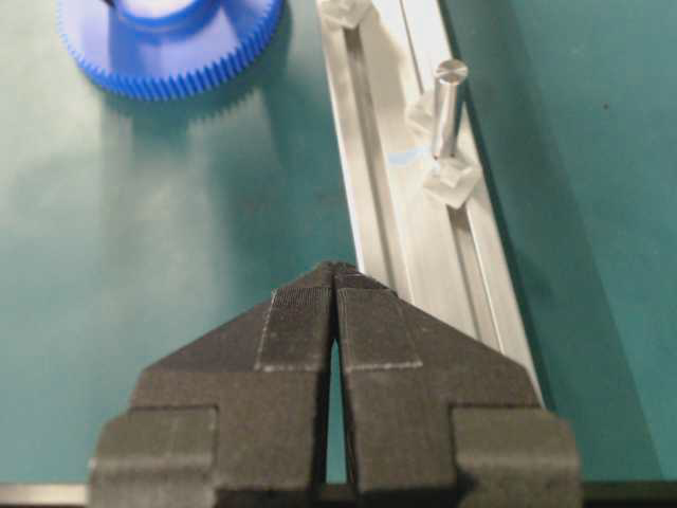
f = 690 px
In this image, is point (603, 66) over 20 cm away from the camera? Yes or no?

Yes.

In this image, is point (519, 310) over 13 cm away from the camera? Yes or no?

Yes.

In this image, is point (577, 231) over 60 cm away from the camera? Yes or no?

No.

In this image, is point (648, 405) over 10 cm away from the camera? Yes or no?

Yes.

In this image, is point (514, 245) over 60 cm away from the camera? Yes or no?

No.

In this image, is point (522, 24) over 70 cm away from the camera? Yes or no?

No.

